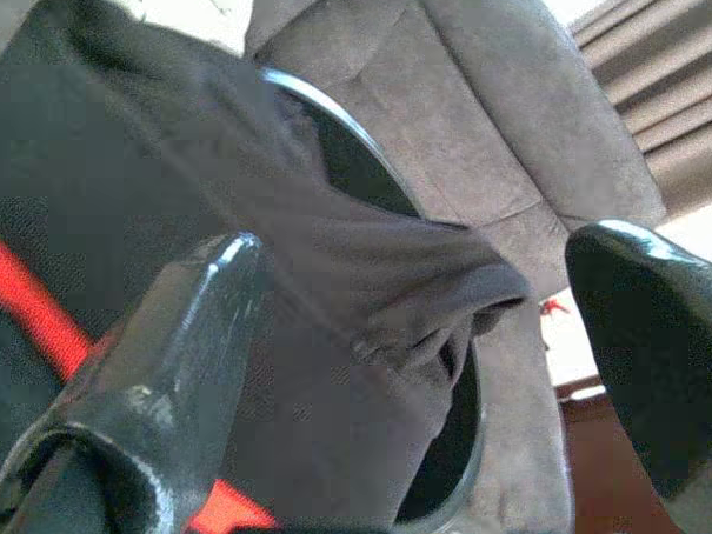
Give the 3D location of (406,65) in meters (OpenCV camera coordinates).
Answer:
(0.099, -0.393, 0.929)

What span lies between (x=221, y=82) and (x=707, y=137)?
4.229ft

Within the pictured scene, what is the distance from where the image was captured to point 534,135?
100.5 cm

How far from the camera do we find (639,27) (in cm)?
105.2

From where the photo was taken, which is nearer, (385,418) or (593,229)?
(593,229)

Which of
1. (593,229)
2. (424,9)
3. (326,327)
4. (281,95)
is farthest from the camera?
(424,9)

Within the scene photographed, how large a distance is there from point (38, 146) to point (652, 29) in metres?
1.260

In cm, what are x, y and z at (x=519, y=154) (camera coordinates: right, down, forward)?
(35.0, -24.1, 102.5)

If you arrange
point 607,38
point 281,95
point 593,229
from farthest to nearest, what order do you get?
point 607,38 → point 281,95 → point 593,229

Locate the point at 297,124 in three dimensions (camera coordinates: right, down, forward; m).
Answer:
(-0.037, -0.091, 0.303)

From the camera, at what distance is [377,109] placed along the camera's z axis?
3.093ft

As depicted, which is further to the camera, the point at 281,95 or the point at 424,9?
the point at 424,9

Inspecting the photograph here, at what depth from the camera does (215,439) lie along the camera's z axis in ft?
0.241

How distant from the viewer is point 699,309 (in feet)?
0.221

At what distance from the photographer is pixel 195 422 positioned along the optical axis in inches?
2.51

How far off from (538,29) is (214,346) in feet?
3.495

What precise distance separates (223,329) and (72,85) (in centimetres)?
14.5

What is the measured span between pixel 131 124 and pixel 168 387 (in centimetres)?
13.5

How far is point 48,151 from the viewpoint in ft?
0.493

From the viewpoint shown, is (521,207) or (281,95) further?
(521,207)

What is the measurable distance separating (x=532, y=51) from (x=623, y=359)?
1.018 meters

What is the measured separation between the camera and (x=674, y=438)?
7.2 cm

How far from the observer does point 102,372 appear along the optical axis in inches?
2.28
